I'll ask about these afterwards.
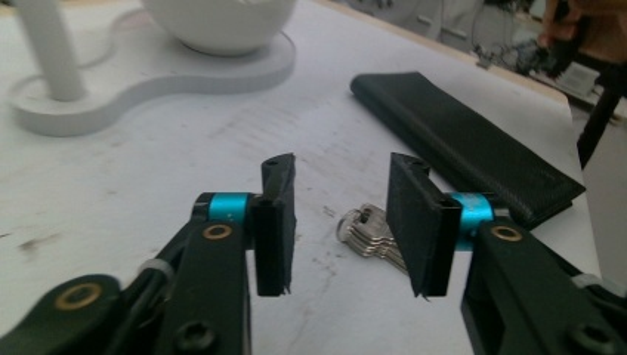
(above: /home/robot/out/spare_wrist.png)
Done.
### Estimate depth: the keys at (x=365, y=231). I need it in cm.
17 cm

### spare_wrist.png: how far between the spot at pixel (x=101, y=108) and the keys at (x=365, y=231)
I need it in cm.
18 cm

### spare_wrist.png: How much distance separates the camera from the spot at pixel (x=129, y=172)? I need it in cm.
19 cm

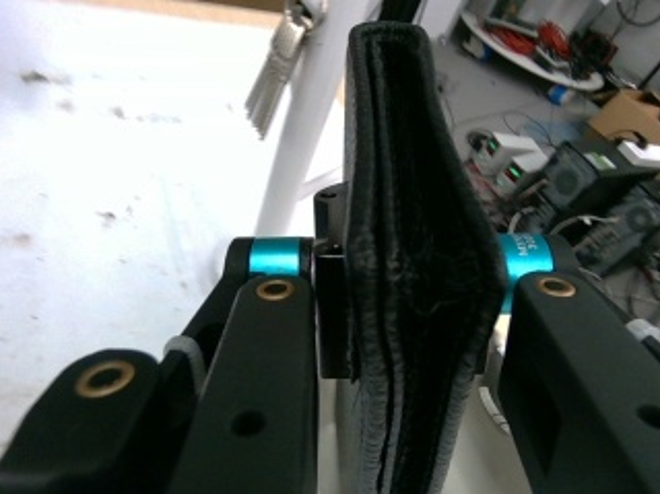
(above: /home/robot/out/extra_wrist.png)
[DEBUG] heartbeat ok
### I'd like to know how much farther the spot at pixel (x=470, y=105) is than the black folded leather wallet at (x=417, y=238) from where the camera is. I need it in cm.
219 cm

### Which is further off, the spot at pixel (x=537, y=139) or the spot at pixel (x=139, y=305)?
the spot at pixel (x=537, y=139)

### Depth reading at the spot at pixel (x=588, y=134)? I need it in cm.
241 cm

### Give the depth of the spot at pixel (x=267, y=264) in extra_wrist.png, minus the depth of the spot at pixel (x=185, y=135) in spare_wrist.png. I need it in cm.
-13 cm

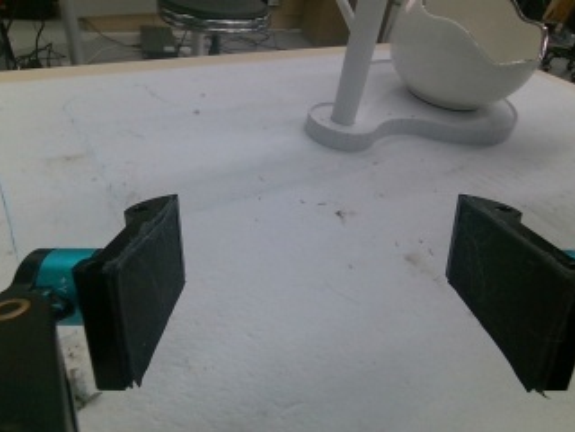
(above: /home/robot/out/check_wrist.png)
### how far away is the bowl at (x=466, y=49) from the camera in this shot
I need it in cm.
32 cm

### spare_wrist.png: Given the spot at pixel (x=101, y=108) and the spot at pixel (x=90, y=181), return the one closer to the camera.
the spot at pixel (x=90, y=181)

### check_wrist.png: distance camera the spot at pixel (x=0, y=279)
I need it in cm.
17 cm

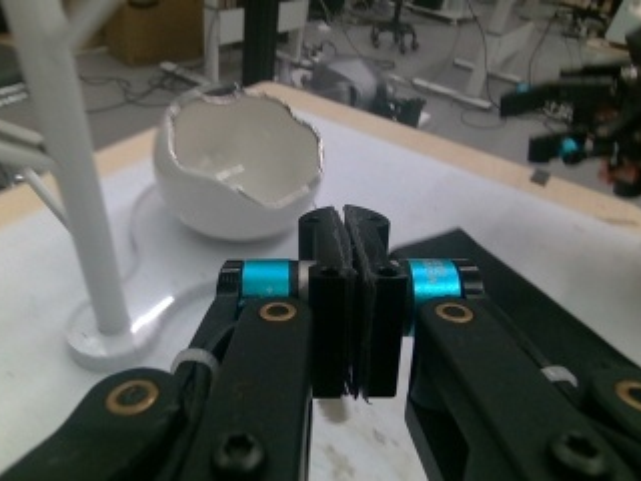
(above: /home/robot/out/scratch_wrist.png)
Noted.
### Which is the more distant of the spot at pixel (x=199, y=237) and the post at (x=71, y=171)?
the spot at pixel (x=199, y=237)

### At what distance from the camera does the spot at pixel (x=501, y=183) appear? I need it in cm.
57 cm

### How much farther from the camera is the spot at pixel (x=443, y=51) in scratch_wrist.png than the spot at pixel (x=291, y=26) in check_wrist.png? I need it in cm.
65 cm

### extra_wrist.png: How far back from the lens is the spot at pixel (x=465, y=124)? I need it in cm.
211 cm

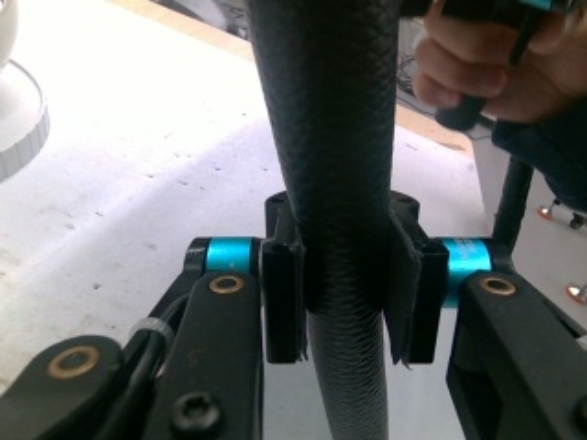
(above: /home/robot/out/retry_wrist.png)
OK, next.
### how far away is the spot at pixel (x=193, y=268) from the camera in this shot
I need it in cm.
9 cm

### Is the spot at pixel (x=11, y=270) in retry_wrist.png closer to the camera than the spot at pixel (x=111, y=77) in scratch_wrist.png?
yep

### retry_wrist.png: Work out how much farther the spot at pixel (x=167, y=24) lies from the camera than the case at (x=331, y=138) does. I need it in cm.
35 cm

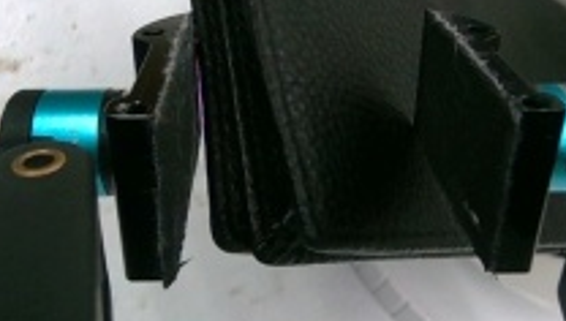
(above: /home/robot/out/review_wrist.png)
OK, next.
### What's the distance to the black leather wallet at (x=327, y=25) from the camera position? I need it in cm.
12 cm

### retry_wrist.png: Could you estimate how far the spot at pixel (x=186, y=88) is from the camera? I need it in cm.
33 cm

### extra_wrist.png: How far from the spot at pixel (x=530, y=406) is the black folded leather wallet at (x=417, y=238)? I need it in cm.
3 cm

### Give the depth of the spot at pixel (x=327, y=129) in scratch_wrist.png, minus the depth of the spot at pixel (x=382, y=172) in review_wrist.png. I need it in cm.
48 cm

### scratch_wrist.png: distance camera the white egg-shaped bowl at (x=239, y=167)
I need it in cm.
40 cm

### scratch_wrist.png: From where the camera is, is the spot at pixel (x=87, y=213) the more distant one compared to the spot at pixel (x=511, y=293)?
nope

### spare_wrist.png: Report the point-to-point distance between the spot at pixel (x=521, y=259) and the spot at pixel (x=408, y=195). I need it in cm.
4 cm

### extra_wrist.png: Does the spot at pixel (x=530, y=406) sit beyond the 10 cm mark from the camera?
nope

